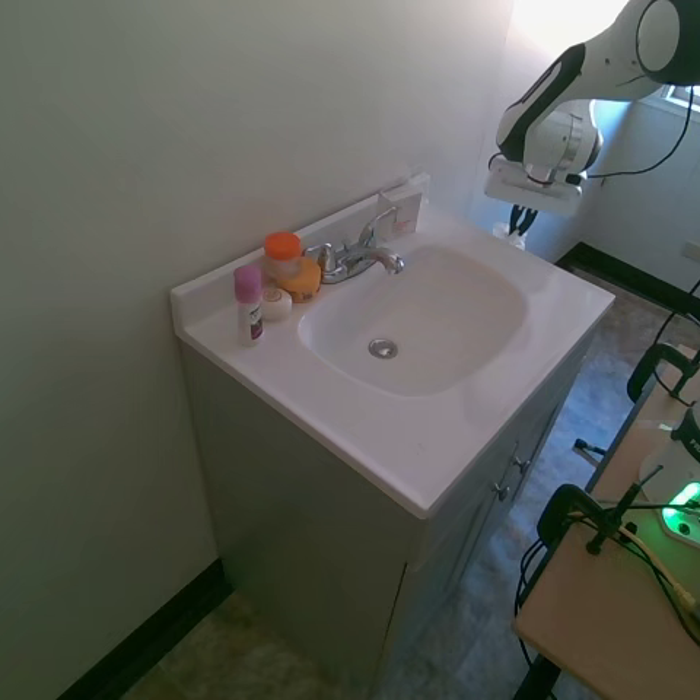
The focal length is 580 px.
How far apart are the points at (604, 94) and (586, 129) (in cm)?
15.5
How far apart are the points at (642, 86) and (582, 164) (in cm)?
21.4
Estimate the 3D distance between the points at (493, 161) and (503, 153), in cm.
15.1
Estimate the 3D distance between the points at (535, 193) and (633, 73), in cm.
40.0
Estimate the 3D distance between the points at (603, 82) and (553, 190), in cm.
35.8
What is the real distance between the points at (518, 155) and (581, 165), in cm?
11.6
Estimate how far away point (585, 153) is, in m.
0.992
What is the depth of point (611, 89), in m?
0.818
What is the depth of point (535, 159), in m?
1.000
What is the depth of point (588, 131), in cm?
98.3
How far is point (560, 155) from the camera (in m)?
0.992
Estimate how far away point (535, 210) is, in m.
1.205
